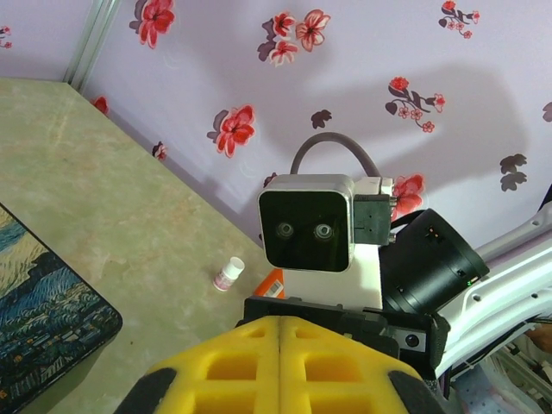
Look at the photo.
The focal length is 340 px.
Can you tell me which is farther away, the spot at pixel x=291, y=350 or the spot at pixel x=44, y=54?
spot at pixel x=44, y=54
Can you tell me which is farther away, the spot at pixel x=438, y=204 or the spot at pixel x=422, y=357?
spot at pixel x=438, y=204
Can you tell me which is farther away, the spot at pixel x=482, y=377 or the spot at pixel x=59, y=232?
spot at pixel x=482, y=377
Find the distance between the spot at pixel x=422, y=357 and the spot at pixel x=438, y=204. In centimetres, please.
55.6
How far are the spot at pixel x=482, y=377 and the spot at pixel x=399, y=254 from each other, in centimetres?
61.3
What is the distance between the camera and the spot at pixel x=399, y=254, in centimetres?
22.4
